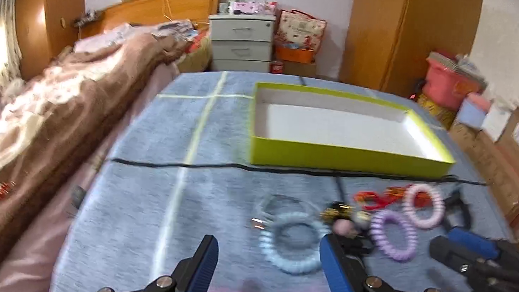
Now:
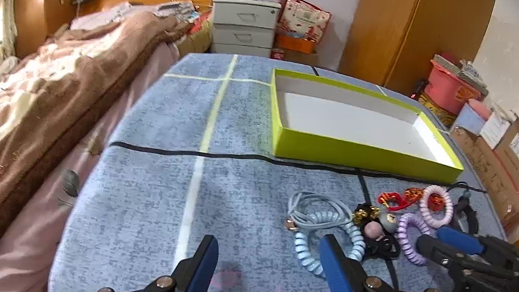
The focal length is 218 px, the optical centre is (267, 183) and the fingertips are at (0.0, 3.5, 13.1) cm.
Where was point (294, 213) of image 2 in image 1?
[262, 214]
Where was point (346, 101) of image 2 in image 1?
[329, 106]
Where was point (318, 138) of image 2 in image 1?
[293, 144]
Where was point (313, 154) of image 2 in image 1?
[289, 159]
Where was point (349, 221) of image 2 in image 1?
[318, 220]
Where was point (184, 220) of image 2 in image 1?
[165, 221]
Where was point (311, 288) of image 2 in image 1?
[276, 282]
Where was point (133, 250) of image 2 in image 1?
[123, 247]
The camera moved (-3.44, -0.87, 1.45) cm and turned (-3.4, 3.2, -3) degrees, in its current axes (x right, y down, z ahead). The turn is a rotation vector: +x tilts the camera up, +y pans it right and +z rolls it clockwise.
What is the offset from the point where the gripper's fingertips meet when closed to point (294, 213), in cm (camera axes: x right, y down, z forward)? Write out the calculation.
In image 1: (262, 214)
Lens distortion: small
Without the rotation = (262, 214) rotated by (3.4, -3.2, 3) degrees = (249, 200)
Shift in x = 249 - 294 = -45 px
Pixels from centre = 249 - 267 = -18 px
Depth = (focal length * move right - pixels from centre * move ahead) / shift = (218 * (-3.44) - (-18) * 1.45) / (-45) = (-749.92 - (-26.1)) / (-45) = -723.82 / (-45) = 16.1 cm
Right of the camera = (x - centre x) * depth / focal length = (294 - 267) * 16.1 / 218 = 2.0 cm
Down from the camera = (y - centre y) * depth / focal length = (213 - 183) * 16.1 / 218 = 2.2 cm
Offset = (right, down, depth) - fingertips = (2.0, 2.2, 16.1) - (0.0, 3.5, 13.1) = (2.0, -1.3, 3.0) cm
Would closing now pinch that exact spot? no
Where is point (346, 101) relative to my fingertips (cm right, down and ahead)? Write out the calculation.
In image 1: (329, 106)
Lens distortion: too large to triangulate
Estimated depth ~ 30.3 cm
Right of the camera ~ 12.2 cm
Down from the camera ~ -12.6 cm
Offset = (right, down, depth) - fingertips = (12.2, -12.6, 30.3) - (0.0, 3.5, 13.1) = (12.2, -16.1, 17.2) cm
Would closing now pinch that exact spot? no
